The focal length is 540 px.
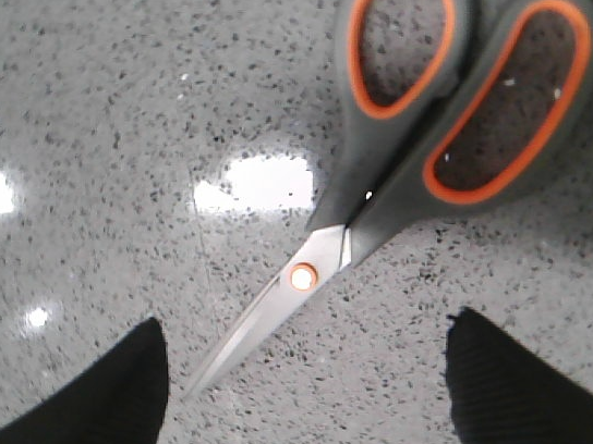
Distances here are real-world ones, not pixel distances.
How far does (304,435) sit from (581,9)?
7.42 inches

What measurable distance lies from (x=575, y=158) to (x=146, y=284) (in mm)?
173

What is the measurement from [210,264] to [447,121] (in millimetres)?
111

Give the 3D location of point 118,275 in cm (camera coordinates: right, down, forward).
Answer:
(-7.8, 2.4, 23.8)

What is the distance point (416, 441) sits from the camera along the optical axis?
8.53 inches

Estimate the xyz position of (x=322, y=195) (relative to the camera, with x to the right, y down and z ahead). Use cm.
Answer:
(1.0, -1.0, 20.0)

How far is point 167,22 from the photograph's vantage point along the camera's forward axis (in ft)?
0.642

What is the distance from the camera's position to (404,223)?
183 mm

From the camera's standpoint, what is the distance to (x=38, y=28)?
212 millimetres

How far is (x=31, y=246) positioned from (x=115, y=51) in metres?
0.100

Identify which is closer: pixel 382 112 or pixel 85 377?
pixel 85 377

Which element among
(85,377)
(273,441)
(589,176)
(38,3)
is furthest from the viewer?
(273,441)

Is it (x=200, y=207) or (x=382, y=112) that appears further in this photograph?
(x=200, y=207)

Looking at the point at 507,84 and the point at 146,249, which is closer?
the point at 507,84

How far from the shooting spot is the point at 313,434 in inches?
9.06

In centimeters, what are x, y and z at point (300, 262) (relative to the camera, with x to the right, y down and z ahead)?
(0.1, 1.5, 20.0)

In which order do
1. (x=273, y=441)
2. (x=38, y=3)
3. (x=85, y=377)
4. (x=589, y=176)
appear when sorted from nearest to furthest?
(x=85, y=377)
(x=589, y=176)
(x=38, y=3)
(x=273, y=441)

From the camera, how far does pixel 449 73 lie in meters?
0.166

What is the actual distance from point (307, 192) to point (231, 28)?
0.064 meters

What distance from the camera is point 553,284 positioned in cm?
18.3

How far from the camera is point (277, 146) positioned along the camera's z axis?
0.652 ft

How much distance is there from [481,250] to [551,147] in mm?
42

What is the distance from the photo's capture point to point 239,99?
0.647 ft
